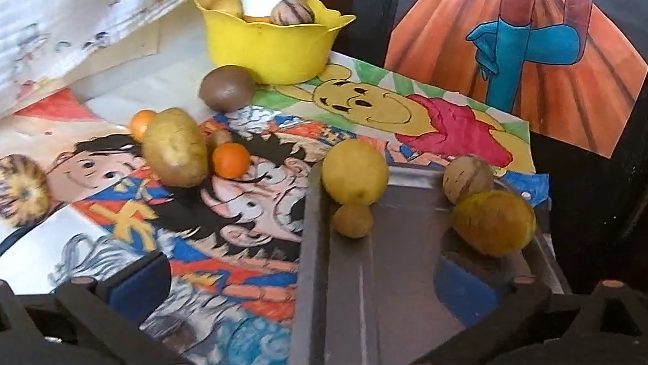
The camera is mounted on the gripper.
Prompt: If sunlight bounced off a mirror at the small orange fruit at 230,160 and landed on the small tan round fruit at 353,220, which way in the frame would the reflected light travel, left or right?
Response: right

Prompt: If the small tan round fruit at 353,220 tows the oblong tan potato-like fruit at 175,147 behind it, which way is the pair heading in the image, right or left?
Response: right

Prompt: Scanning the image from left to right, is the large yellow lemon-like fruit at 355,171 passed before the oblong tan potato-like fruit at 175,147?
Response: no

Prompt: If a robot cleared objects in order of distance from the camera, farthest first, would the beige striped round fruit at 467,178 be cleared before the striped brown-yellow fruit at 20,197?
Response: yes

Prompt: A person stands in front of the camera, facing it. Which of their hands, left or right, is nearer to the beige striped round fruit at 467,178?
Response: left

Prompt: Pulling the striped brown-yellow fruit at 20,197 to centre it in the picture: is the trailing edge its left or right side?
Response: left

